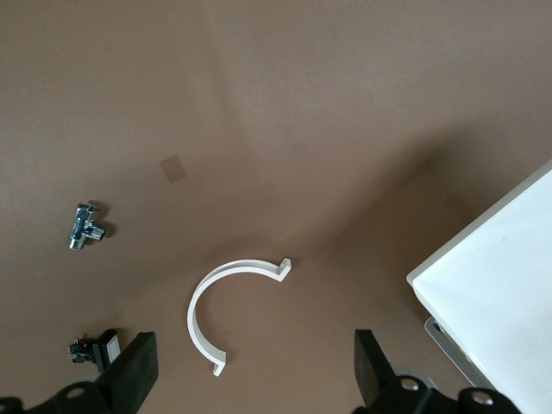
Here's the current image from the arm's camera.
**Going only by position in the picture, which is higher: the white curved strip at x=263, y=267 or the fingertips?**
the white curved strip at x=263, y=267

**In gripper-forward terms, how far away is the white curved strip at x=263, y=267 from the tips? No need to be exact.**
28 cm

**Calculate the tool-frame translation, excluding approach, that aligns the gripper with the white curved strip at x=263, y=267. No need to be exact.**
1 cm to the left; 4 cm down

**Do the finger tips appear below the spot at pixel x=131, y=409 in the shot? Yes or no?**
no

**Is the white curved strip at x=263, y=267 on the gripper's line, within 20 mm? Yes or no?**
no

